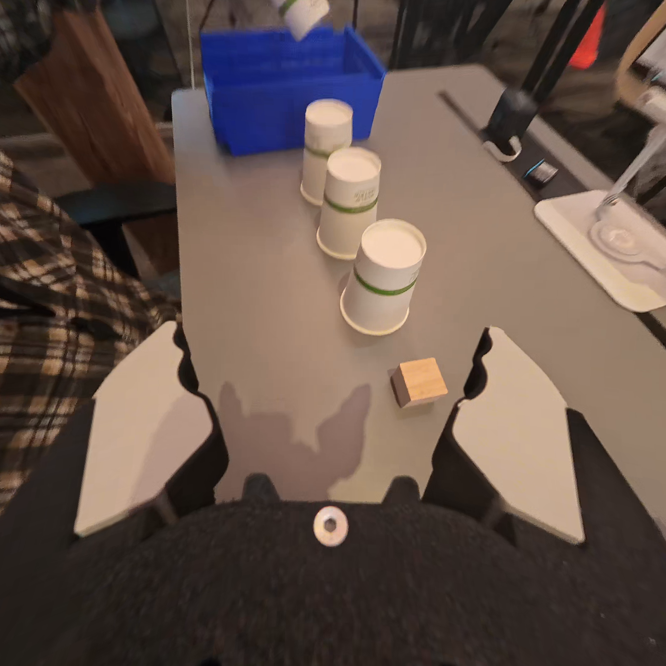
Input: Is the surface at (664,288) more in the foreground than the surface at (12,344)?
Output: No.
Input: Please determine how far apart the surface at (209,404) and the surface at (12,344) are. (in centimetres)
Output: 33.7
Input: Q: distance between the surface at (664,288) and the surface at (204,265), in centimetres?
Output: 64.9
